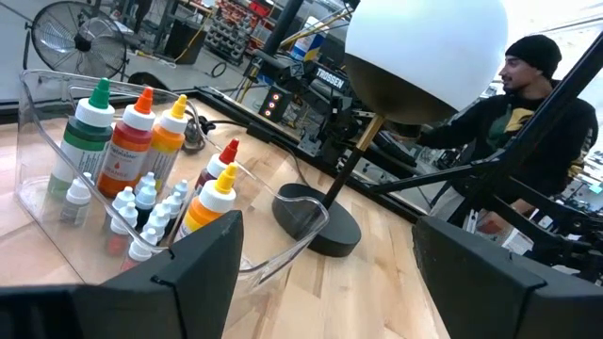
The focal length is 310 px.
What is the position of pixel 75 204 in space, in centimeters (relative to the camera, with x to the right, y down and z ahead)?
(-19.2, 2.7, 25.5)

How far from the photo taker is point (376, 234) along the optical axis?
2.077 feet

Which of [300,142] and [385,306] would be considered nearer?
[385,306]

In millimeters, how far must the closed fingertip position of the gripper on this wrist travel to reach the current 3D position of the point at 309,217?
282

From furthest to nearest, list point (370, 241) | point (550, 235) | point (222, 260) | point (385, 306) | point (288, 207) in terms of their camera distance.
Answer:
point (550, 235)
point (370, 241)
point (385, 306)
point (288, 207)
point (222, 260)

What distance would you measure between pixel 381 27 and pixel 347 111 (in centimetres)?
34.1

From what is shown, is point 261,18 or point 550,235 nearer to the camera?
point 550,235

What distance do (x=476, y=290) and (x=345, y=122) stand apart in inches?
27.13

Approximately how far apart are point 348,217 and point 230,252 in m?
0.51

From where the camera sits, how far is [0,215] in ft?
0.94

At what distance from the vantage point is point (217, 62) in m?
3.94

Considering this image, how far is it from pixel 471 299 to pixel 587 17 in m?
4.95

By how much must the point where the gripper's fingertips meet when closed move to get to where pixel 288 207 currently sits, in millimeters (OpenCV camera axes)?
(-29, 25, 278)

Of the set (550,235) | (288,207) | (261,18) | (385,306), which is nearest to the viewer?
(288,207)

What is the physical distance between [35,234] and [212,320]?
31.4 cm

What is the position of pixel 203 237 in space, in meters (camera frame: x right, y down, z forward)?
(-0.027, 0.017, 0.081)

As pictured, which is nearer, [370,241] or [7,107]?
[7,107]

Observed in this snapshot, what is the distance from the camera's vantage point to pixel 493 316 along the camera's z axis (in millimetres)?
70

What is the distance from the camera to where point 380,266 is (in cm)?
54.1

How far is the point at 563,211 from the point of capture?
73.8 centimetres

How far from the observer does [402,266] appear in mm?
576

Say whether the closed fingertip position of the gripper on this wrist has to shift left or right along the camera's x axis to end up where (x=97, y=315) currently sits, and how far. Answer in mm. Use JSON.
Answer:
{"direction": "left", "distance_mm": 37}

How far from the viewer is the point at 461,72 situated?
383 millimetres

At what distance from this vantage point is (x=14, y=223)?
0.29 m

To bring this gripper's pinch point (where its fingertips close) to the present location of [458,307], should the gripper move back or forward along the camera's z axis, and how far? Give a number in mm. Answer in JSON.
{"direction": "back", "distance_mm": 28}

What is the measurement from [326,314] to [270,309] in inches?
3.20

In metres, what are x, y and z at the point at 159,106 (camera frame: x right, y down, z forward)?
(-0.199, -0.090, 0.419)
